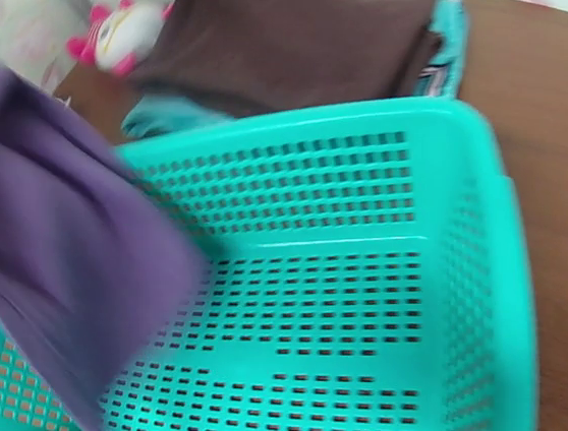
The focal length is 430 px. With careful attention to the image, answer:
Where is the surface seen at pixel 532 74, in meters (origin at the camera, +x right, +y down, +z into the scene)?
(0.254, -0.147, 0.356)

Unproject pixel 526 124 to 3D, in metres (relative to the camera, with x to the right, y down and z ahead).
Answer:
(0.219, -0.085, 0.329)

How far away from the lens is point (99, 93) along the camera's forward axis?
0.591 meters

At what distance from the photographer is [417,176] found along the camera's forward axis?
0.269 metres

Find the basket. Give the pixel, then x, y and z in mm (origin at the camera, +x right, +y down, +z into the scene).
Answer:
(494, 301), at (95, 36, 173)

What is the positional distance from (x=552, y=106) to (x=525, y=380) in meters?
0.295

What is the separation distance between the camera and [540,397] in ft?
0.713

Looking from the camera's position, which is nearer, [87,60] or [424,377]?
[424,377]

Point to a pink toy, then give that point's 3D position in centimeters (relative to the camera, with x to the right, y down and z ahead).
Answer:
(118, 32), at (-22.6, -26.6, 53.4)

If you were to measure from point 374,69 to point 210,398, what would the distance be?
10.96 inches

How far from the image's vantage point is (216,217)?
0.323 meters

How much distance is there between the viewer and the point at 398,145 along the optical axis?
254 millimetres

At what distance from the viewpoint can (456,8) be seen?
395mm

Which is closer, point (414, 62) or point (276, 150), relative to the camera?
point (276, 150)

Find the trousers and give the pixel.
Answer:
[26, 220]

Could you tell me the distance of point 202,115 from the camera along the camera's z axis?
1.427 ft

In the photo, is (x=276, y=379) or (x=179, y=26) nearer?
(x=276, y=379)

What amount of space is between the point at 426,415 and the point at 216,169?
0.692 ft

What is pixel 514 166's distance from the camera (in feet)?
1.025

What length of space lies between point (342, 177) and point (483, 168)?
0.102 m
